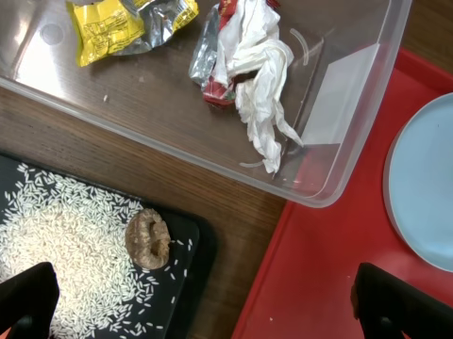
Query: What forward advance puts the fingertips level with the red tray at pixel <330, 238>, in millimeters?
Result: Estimated 175 millimeters.
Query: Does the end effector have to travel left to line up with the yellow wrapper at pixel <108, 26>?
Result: Yes.
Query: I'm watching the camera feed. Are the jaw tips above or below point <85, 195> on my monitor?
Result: In the 2D image, the jaw tips are below point <85, 195>.
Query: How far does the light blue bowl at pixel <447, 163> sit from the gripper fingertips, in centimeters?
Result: Around 35.1 centimeters to the light blue bowl at pixel <447, 163>.
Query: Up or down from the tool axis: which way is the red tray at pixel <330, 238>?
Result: For pointing at the red tray at pixel <330, 238>, the required vertical shift in the gripper's frame is down.
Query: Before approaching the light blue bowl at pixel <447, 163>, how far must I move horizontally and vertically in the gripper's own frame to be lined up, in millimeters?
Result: The alignment correction needed for the light blue bowl at pixel <447, 163> in the gripper's frame is 259 millimeters to the right and 65 millimeters down.
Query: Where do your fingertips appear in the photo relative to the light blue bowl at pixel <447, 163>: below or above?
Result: In the photo, the fingertips are below the light blue bowl at pixel <447, 163>.
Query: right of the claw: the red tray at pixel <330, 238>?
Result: Yes.
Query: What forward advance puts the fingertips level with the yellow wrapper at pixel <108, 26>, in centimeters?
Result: 20.7 centimeters from the fingertips.
